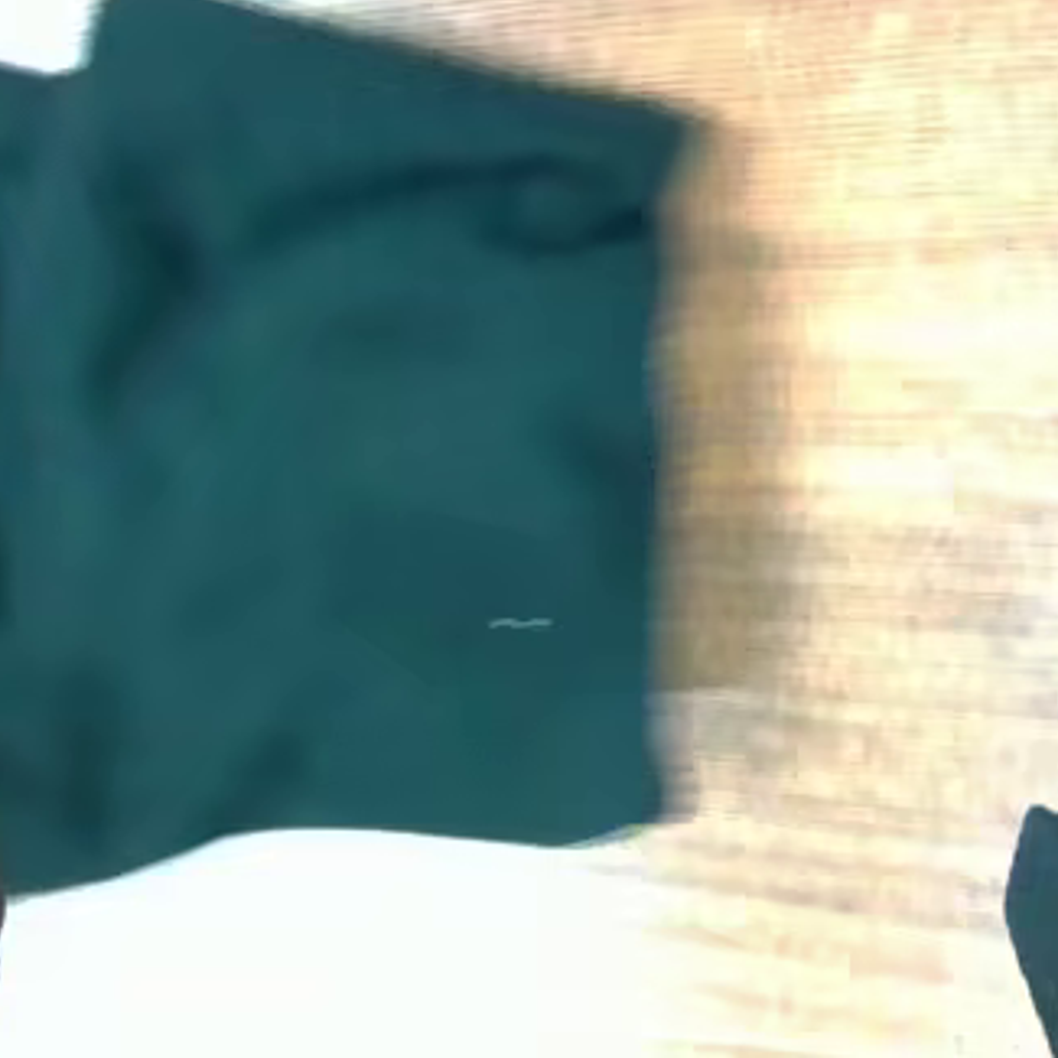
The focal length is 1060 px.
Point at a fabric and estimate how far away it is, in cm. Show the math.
Location: (76, 434)
Opposite edges: (91, 56), (91, 880)
Span in the image = 880 - 56 = 824 px
Real span ≈ 20.1 cm
Distance from the camera = focal length * real span / span in the image = 1060 * 20.1 / 824 = 25.9 cm
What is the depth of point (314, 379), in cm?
22.9
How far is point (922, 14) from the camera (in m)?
0.195
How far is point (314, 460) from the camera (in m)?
0.231
